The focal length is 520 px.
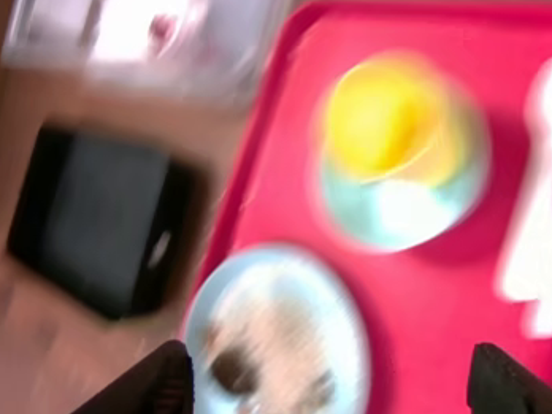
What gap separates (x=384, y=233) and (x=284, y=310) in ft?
0.38

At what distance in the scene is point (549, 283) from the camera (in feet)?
0.98

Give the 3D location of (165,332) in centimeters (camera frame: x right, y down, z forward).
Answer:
(-10.5, 12.1, 52.2)

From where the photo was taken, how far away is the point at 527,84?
1.072ft

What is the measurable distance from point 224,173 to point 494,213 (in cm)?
26.3

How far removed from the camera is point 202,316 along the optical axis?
0.47m

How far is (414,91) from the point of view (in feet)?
0.95

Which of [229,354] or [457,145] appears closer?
[457,145]

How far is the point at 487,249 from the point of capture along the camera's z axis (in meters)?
0.33

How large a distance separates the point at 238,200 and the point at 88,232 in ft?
0.80

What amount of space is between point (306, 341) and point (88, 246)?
0.34 meters

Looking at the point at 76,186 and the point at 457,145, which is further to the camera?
the point at 76,186

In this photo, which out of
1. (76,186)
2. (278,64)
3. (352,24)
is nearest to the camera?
(352,24)

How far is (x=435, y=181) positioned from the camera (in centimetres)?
31.6

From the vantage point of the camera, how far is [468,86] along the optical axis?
0.35 meters

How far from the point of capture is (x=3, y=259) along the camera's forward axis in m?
0.75

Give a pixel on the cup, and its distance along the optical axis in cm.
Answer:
(381,124), 29.4 cm

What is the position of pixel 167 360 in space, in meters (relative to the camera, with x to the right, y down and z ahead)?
(-0.017, 0.025, 0.087)
